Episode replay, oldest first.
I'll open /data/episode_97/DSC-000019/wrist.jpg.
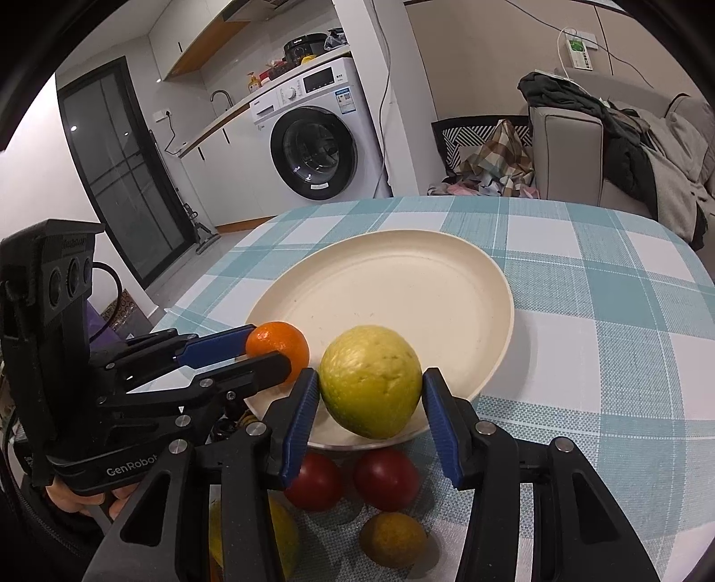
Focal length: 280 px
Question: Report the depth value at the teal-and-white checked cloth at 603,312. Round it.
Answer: 16 centimetres

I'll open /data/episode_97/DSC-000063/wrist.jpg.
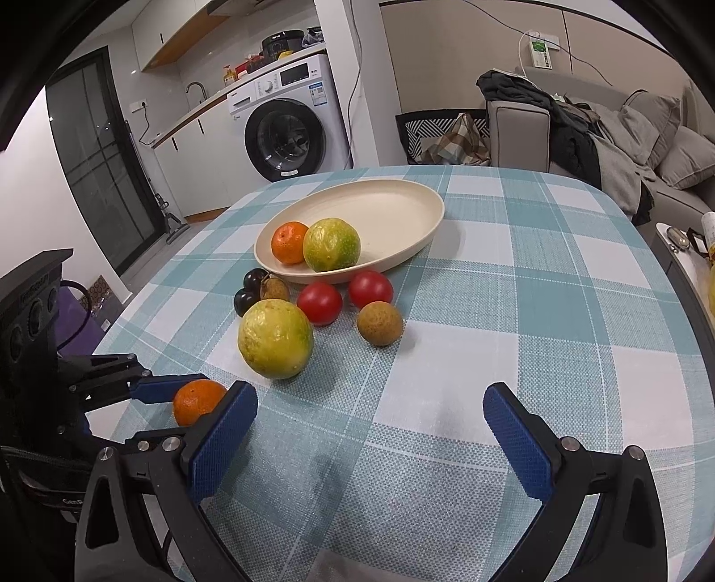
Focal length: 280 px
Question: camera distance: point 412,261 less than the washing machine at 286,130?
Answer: yes

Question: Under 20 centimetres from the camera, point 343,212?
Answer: no

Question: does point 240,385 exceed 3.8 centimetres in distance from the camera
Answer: yes

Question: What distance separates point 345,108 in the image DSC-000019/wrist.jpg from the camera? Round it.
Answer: 97 centimetres

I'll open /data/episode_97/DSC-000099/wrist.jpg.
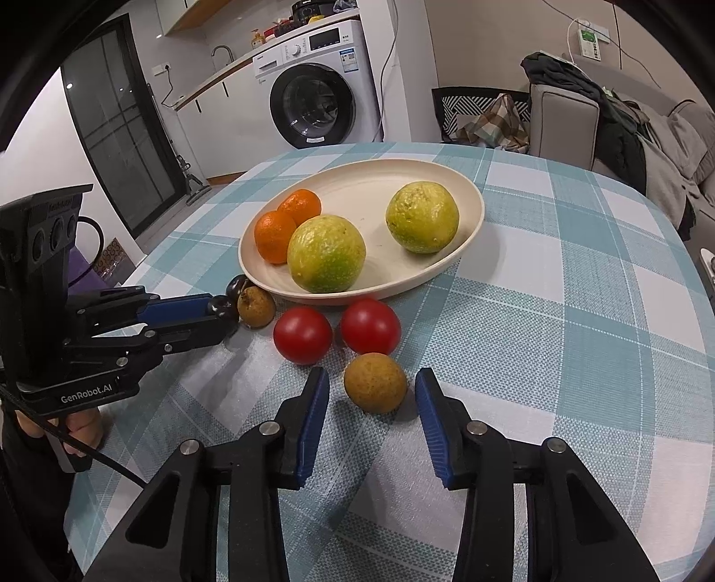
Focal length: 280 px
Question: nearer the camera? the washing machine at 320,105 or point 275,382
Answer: point 275,382

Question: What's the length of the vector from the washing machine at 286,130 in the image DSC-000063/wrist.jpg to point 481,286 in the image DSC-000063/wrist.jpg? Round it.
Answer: 156 centimetres

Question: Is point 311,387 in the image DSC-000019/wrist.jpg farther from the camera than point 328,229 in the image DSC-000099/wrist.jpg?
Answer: no

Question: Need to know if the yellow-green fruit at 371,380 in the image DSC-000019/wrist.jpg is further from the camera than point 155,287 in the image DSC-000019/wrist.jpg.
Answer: no

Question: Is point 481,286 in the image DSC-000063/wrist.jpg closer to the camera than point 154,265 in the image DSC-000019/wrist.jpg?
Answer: yes

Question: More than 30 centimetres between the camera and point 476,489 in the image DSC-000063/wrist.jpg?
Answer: no

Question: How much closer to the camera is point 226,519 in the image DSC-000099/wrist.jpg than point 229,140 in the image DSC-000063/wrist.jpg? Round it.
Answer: 124 centimetres

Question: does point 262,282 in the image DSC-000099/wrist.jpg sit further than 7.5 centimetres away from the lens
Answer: yes

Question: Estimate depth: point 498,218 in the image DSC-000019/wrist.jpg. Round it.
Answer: 29 centimetres

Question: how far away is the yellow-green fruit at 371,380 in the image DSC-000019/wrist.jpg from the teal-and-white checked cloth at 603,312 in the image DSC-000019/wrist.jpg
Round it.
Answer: 19 centimetres

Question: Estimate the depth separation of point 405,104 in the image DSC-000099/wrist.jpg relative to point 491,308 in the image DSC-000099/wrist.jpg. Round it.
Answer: 80 centimetres

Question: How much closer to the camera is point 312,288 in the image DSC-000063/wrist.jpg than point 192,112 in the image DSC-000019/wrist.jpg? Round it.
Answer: 148 centimetres

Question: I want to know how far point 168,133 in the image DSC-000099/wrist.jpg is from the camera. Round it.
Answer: 155 centimetres

